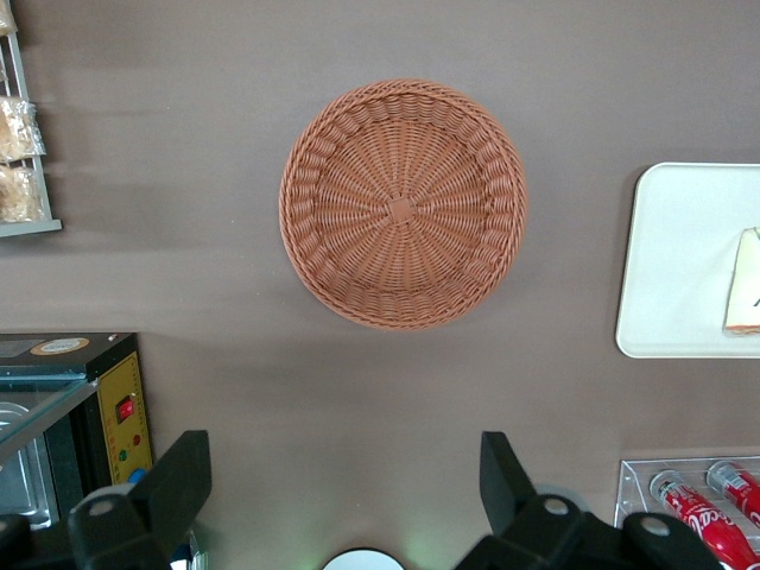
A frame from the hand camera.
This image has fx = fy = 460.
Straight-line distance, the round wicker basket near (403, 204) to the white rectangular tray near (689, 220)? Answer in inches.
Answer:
~15.0 in
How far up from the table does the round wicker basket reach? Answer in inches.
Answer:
I'd say 2.3 in.
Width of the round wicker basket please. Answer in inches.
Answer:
The round wicker basket: about 11.4 in.
